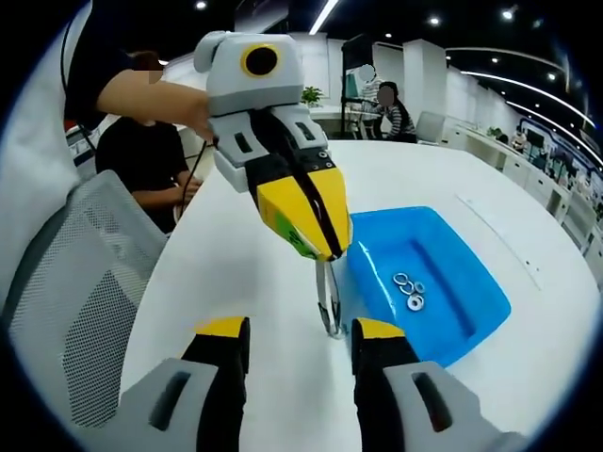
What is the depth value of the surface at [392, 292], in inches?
7.2
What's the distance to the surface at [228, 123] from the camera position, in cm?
12.3
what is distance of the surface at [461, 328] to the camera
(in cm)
13.5
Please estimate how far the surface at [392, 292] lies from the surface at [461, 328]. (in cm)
9.1
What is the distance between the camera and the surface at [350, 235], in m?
0.098
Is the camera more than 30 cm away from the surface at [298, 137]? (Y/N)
N
